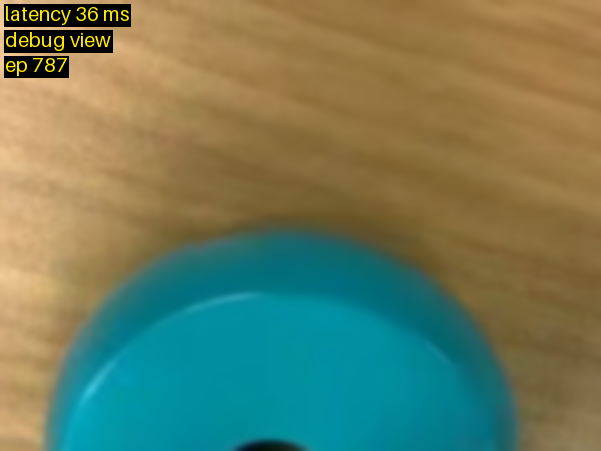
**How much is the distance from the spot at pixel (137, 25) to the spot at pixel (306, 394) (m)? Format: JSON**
{"result_m": 0.052}

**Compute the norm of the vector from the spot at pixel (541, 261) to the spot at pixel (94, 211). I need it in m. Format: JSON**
{"result_m": 0.062}

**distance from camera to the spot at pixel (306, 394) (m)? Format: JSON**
{"result_m": 0.106}

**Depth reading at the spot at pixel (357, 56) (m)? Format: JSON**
{"result_m": 0.114}

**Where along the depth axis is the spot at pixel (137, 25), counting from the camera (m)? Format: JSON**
{"result_m": 0.112}

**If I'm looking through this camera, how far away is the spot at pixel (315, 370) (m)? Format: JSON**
{"result_m": 0.105}

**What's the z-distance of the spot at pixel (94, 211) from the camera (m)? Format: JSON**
{"result_m": 0.120}

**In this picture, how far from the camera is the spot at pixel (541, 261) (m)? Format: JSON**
{"result_m": 0.122}

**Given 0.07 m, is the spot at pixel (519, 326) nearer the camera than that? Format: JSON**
{"result": false}

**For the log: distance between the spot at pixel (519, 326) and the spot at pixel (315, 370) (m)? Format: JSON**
{"result_m": 0.035}

